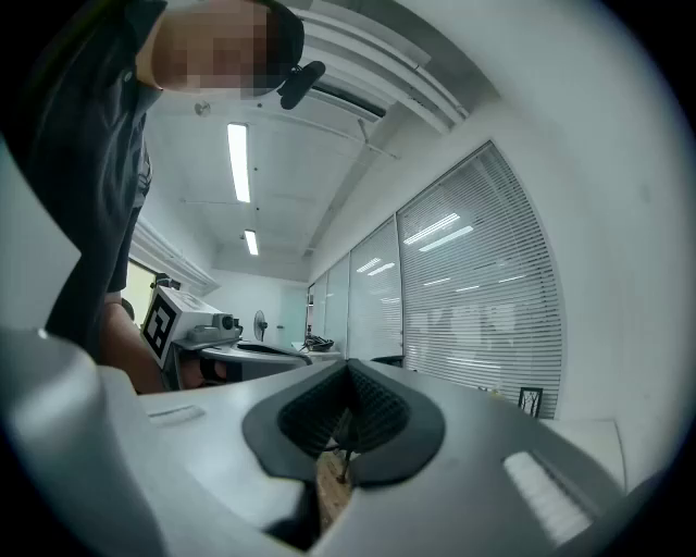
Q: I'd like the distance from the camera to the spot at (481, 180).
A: 0.83 m
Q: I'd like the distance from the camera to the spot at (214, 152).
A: 1.74 m
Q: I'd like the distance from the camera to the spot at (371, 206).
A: 2.14 m
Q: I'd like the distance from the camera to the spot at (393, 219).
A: 1.68 m
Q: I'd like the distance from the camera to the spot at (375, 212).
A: 2.01 m
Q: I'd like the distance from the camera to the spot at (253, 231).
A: 2.94 m
